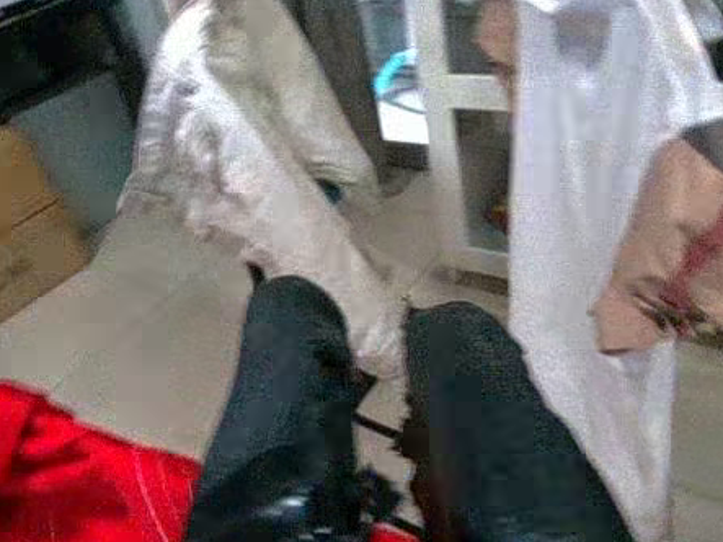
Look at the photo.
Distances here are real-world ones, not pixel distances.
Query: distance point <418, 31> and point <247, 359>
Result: 105.3 centimeters
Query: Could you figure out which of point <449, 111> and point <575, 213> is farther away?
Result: point <449, 111>
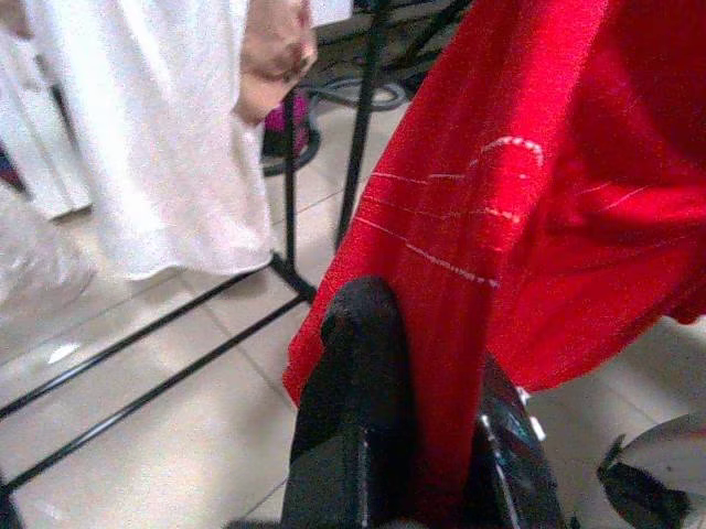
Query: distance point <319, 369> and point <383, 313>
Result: 1.4 centimeters
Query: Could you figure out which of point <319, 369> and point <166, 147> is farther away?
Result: point <166, 147>
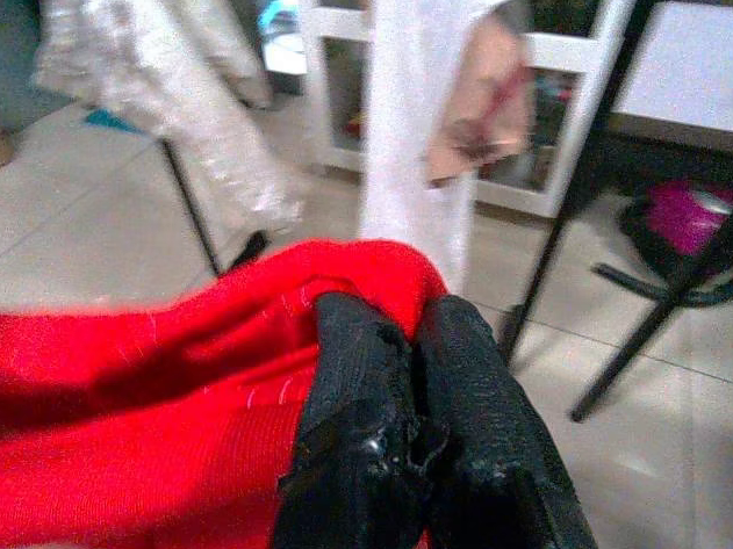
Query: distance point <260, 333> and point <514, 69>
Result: 35.7 centimeters
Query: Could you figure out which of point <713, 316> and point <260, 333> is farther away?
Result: point <713, 316>
